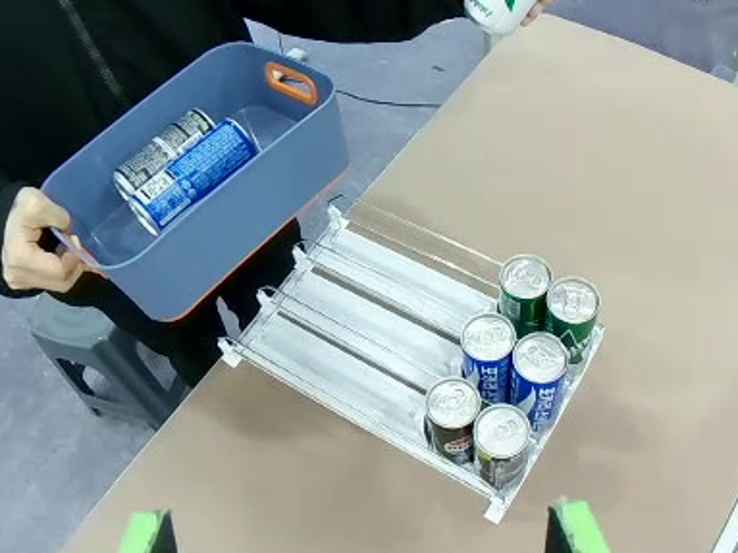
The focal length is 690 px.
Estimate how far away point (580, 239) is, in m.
0.843
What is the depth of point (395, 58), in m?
2.413
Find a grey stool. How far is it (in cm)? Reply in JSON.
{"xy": [79, 338], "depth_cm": 146.9}
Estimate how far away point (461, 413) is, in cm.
62.2
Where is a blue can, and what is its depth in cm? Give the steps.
Location: (538, 361)
Opposite edges: (510, 380), (566, 384)
Size in the image = √((566 − 510)² + (384 − 380)²) = 56 px
Actual size ≈ 5.3 cm
Distance from the camera = focal length × actual size ÷ size in the image = 690 × 5.3 ÷ 56 = 65.3 cm
